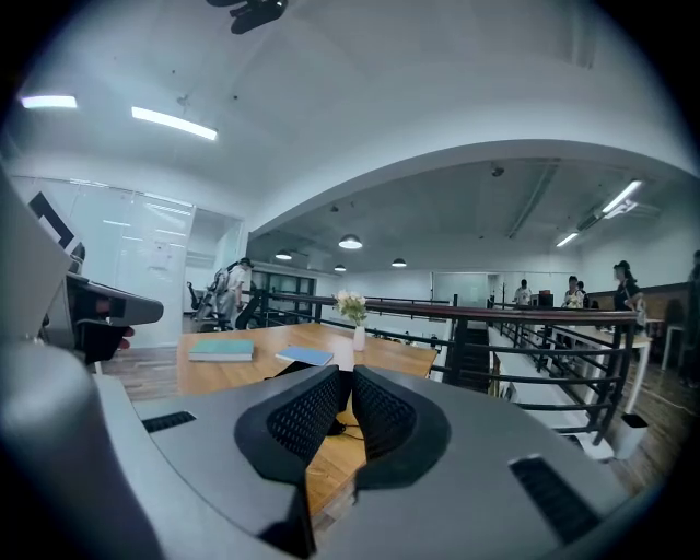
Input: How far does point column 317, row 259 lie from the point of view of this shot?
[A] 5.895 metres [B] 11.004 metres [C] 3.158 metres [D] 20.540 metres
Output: [A]
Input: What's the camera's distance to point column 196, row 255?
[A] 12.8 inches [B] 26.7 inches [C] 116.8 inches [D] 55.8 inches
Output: [C]
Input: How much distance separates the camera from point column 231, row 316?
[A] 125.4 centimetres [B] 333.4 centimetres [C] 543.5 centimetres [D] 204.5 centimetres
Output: [D]
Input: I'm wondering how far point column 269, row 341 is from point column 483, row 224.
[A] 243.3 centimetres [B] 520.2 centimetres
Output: [B]
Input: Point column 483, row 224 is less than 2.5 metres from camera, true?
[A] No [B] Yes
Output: [A]
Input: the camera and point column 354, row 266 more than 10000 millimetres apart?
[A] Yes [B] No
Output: [B]
